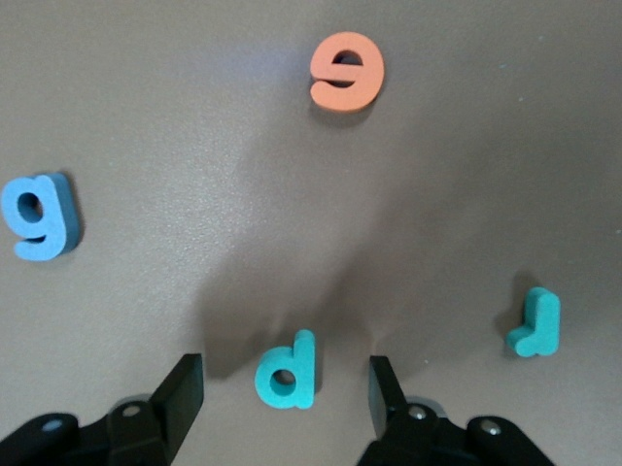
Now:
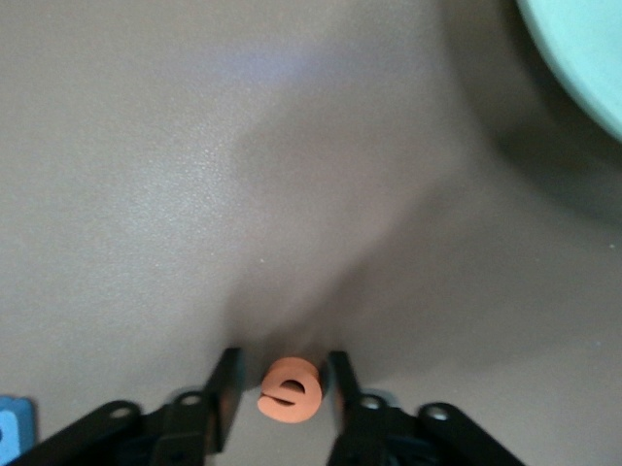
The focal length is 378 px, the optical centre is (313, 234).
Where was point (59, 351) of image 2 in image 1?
[88, 107]
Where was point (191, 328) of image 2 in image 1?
[222, 37]
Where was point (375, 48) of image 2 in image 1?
out of view
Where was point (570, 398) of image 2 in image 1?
out of view
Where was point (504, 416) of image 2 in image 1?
[607, 57]
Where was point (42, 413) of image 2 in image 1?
[84, 188]
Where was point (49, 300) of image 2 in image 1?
[65, 46]
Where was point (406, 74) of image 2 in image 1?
out of view
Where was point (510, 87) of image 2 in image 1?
out of view
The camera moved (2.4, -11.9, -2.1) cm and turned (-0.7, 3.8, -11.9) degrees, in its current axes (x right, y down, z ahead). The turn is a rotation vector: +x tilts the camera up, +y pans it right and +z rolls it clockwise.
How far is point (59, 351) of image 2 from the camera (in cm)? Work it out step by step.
Match in image 1: (88, 107)
Lens distortion: small
Without the rotation = (88, 107) rotated by (0.7, -3.8, 11.9) degrees = (85, 48)
Disparity in y = 48 - 351 = -303 px
Pixels from centre = 48 - 234 = -186 px
Depth = (focal length * move down - pixels from centre * move ahead) / disparity = (378 * (-11.9) - (-186) * (-2.1)) / (-303) = (-4498.2 - 390.6) / (-303) = -4888.8 / (-303) = 16.1 cm
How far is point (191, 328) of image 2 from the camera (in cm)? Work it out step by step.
Match in image 1: (222, 37)
Lens distortion: small
Without the rotation = (222, 37) rotated by (0.7, -3.8, 11.9) degrees = (239, 11)
Disparity in y = 11 - 328 = -317 px
Pixels from centre = 11 - 234 = -223 px
Depth = (focal length * move down - pixels from centre * move ahead) / disparity = (378 * (-11.9) - (-223) * (-2.1)) / (-317) = (-4498.2 - 468.3) / (-317) = -4966.5 / (-317) = 15.7 cm
